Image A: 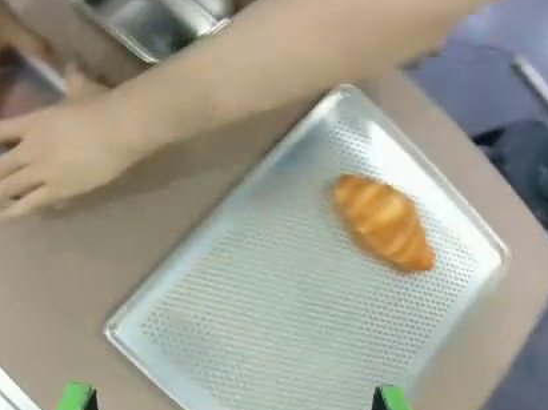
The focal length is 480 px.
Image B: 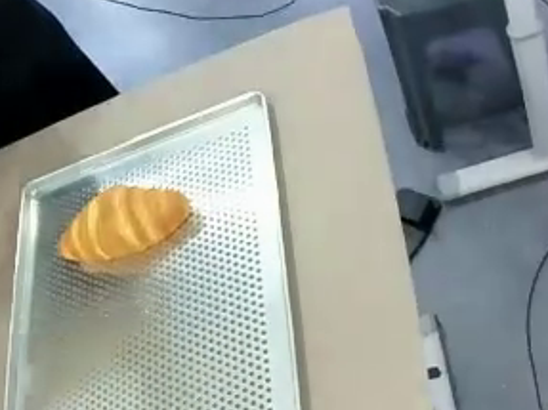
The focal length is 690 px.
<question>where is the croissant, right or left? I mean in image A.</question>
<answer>Right</answer>
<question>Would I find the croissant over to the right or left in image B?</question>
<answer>Left</answer>
